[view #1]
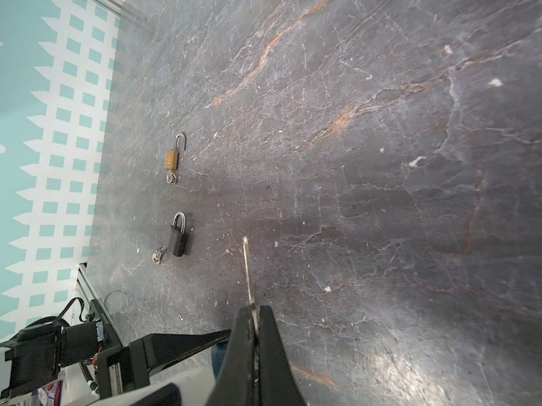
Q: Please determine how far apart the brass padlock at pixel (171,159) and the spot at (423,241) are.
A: approx. 297 millimeters
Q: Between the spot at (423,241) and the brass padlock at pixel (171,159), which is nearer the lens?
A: the spot at (423,241)
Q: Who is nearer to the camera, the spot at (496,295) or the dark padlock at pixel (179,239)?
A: the spot at (496,295)
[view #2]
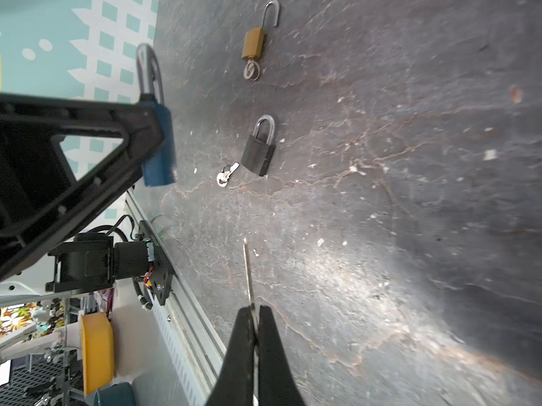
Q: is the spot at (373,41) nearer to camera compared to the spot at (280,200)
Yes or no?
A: yes
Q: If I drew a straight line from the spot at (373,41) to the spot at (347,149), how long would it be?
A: approx. 66 millimeters
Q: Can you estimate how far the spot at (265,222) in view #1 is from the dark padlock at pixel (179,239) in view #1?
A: approx. 134 millimeters
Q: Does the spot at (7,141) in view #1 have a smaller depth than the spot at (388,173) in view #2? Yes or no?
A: no
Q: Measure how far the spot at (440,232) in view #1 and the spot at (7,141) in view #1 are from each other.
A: approx. 847 millimeters
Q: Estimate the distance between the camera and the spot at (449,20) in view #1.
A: approx. 132 millimeters
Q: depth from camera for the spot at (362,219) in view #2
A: approx. 152 millimeters
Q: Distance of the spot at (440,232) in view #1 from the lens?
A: approx. 129 millimeters
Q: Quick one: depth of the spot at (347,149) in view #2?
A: approx. 159 millimeters
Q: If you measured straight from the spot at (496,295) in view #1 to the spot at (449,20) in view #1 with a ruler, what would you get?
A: approx. 138 millimeters
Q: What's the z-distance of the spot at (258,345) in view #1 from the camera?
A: approx. 75 millimeters
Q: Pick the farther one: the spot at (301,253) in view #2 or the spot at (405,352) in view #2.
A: the spot at (301,253) in view #2
